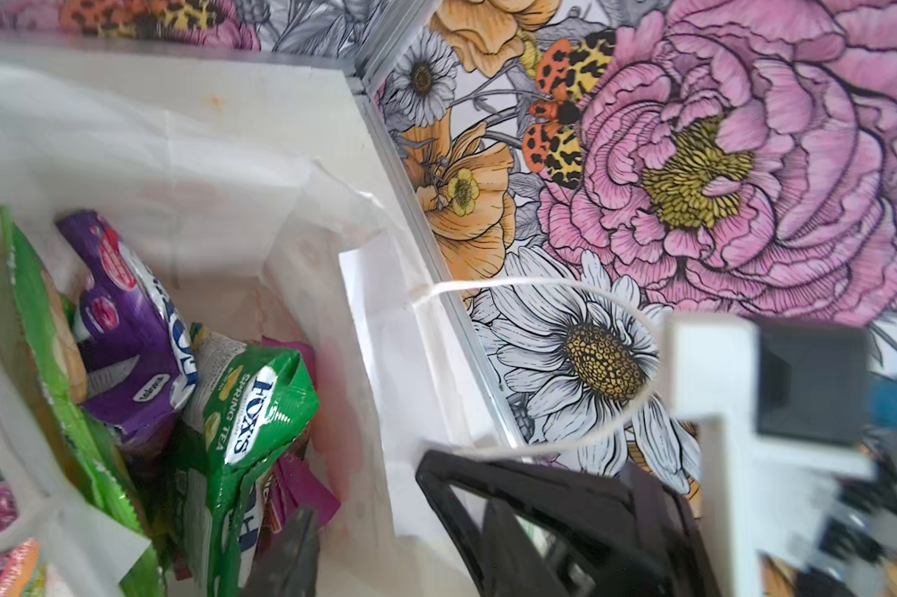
Suppose the green packet at [101, 480] and a cup placed at the exact middle of the image trade positions. Which way does the cup travel, left or right?
=> left
If the frame stays fixed, which way must the picture move to put the purple packet at [126, 325] in the centre, right or left?
=> right
Suppose a grasp at the current spot misses the green packet at [101, 480]. Seen from the camera, which side of the empty grasp is the green packet at [101, 480] on, right or left?
=> left
With y measured downward from the top of the image, whose center has the lower y number, the green packet at [101, 480] or the purple packet at [126, 325]?
=> the purple packet
